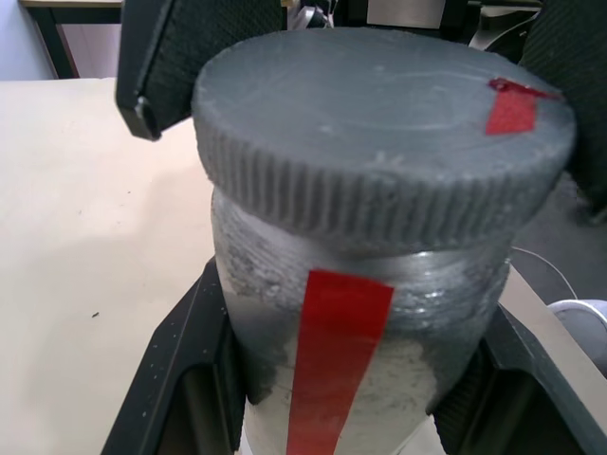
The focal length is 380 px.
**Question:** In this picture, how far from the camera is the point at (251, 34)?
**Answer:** The depth is 6.5 cm.

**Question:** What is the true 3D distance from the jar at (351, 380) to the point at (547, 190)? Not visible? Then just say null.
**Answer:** Somewhere around 3.9 cm.

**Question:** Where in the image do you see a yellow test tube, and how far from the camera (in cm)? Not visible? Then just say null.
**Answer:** null

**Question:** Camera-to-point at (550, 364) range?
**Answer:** It's 6.0 cm away.

